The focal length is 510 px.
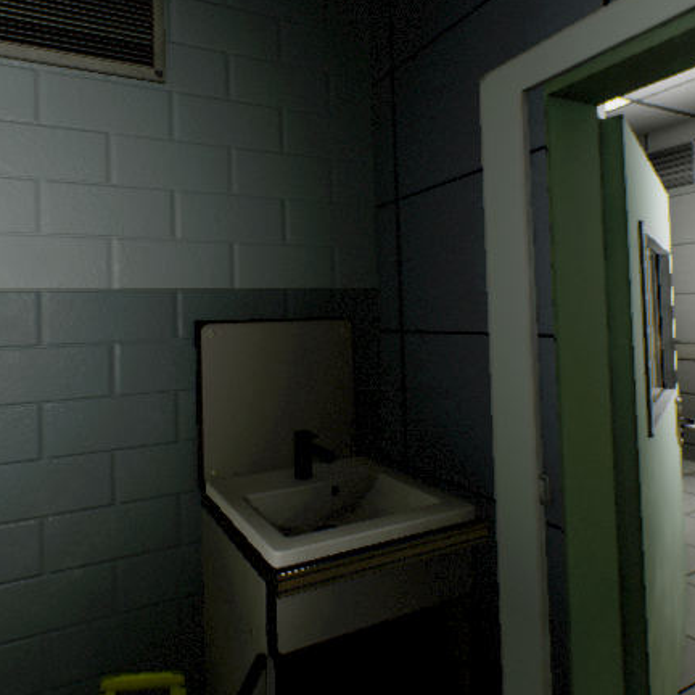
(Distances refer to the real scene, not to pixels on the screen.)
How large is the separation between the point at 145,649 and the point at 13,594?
45 cm

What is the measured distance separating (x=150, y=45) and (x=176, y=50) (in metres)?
0.09

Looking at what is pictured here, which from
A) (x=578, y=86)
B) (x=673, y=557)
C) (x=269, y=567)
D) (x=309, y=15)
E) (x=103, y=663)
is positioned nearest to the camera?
(x=269, y=567)

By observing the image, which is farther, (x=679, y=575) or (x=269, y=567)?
(x=679, y=575)

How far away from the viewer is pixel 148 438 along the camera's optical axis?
1.62m

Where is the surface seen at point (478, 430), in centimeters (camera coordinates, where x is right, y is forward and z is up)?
(39, 164, -24)

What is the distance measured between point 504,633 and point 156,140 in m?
1.81

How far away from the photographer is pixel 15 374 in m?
1.41

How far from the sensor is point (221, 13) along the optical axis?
1660mm

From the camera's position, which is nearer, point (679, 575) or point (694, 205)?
point (679, 575)

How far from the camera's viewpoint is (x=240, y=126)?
172cm

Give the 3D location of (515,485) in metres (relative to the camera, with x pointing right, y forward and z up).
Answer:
(0.45, 1.51, -0.37)

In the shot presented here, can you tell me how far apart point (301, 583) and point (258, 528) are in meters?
0.19

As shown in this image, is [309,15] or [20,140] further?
[309,15]

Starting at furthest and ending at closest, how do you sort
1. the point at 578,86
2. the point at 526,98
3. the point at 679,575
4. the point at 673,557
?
the point at 679,575, the point at 673,557, the point at 526,98, the point at 578,86

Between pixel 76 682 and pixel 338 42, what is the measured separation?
7.67 ft

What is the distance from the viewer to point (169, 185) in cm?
160

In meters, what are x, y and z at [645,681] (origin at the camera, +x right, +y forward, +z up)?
(0.80, 1.60, -0.90)

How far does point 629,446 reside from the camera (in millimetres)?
1565

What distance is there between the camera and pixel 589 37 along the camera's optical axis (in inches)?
47.6

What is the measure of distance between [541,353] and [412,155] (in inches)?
33.0

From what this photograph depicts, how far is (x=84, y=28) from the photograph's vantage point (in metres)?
1.43

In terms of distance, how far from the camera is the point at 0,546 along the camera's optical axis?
142cm
